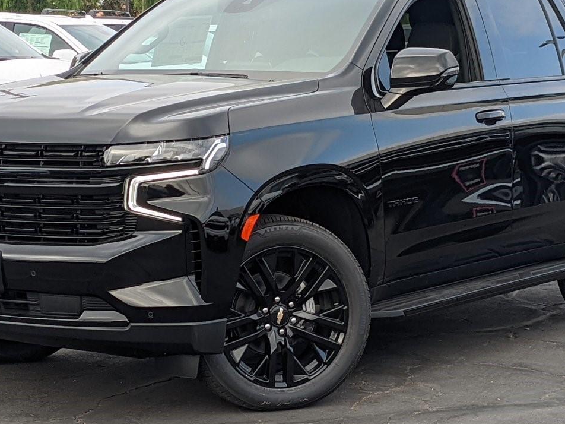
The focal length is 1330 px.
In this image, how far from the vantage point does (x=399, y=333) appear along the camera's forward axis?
279 inches

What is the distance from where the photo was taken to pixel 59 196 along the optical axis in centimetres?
505

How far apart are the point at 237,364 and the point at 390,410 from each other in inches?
27.1

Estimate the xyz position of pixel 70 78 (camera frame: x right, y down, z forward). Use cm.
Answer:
(-103, -65, 642)

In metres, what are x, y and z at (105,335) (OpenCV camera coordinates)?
(-0.67, 0.47, 5.04)

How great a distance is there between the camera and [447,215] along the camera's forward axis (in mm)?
6118

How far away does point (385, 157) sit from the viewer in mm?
5766

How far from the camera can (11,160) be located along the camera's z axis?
16.8 feet

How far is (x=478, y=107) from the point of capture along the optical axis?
6.40m

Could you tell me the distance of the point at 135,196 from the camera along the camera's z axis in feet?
16.3

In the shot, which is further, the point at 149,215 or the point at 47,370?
the point at 47,370

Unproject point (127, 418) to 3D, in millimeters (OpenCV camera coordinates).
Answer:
(-627, 832, 5383)

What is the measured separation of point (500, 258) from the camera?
658 cm

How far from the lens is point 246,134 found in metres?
5.19

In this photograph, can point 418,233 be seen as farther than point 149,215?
Yes

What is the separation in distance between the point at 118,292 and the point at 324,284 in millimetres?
935

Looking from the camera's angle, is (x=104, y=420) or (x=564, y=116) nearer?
(x=104, y=420)

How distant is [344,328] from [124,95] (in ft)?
4.36

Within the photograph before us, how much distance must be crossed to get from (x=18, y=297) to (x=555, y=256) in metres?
3.15

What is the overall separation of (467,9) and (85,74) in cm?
193

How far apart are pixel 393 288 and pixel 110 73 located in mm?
1741
